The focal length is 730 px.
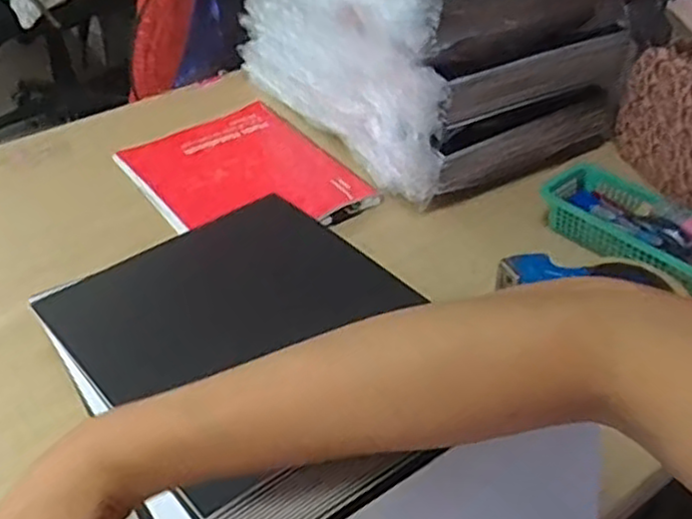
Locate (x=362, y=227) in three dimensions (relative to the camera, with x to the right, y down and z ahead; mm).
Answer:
(19, -37, 845)

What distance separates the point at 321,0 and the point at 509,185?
0.318 meters

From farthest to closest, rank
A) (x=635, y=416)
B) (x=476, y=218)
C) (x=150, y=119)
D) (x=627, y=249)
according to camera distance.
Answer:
(x=150, y=119)
(x=476, y=218)
(x=627, y=249)
(x=635, y=416)

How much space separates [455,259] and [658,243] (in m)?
0.215

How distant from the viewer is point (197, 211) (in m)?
0.846

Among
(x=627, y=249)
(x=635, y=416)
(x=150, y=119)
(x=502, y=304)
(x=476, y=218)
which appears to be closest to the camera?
(x=635, y=416)

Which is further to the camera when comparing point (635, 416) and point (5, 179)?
point (5, 179)

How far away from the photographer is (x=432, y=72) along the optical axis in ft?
2.439

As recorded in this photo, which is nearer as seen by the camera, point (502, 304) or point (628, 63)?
point (502, 304)

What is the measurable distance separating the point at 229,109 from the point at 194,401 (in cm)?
87.4

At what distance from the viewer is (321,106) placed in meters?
0.965

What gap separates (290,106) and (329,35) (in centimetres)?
20.8

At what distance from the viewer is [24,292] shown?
2.514 ft

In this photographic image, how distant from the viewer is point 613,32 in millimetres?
838

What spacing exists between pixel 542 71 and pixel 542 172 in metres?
0.143

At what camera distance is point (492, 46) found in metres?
0.769

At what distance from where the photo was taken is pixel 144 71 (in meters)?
1.762

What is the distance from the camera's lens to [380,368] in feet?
0.955

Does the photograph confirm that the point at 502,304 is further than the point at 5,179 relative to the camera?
No

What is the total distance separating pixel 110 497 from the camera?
285mm

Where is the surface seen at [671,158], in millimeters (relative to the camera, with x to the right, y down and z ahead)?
(384, -119, 852)

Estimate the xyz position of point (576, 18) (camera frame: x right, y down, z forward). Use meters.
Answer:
(0.272, -0.283, 0.860)
